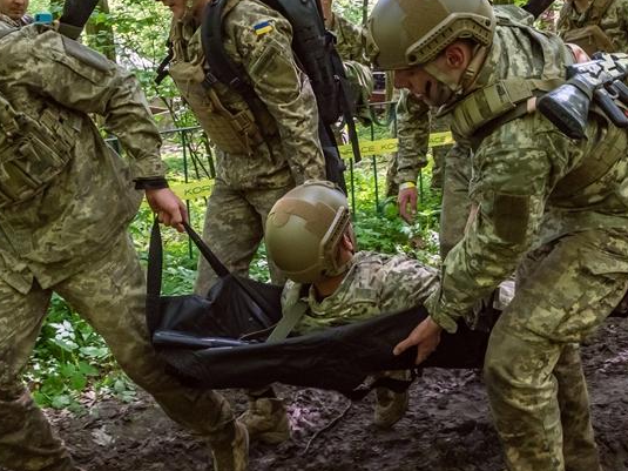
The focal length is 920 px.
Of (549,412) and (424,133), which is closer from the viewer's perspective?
(549,412)

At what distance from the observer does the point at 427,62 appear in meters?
2.82

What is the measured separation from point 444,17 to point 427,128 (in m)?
2.05

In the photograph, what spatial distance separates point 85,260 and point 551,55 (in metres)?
1.84

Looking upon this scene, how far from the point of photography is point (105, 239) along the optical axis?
3.45 metres

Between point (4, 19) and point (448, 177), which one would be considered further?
point (448, 177)

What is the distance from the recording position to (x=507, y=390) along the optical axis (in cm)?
301

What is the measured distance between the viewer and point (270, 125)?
4.00 m

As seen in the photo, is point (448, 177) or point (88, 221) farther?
point (448, 177)

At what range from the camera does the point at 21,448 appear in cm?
339

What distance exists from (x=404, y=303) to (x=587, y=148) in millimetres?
830

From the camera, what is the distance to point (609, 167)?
2.99 metres

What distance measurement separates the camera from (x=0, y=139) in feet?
10.6

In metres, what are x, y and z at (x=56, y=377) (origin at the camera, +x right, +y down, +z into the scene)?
(-1.39, 0.76, 4.93)

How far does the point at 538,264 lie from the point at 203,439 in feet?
4.98

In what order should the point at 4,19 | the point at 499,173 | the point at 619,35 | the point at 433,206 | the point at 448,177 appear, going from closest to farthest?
the point at 499,173 → the point at 4,19 → the point at 448,177 → the point at 619,35 → the point at 433,206

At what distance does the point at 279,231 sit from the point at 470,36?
3.11ft

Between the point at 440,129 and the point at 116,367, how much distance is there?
3.85 meters

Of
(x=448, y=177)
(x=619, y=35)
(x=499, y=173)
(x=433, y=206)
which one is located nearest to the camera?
(x=499, y=173)

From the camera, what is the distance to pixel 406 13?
9.03 feet

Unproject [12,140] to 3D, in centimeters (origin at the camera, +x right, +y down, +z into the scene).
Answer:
(-107, -34, 323)

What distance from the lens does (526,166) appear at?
2.71 m

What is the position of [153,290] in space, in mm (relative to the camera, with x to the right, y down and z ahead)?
(-602, 206, 3423)
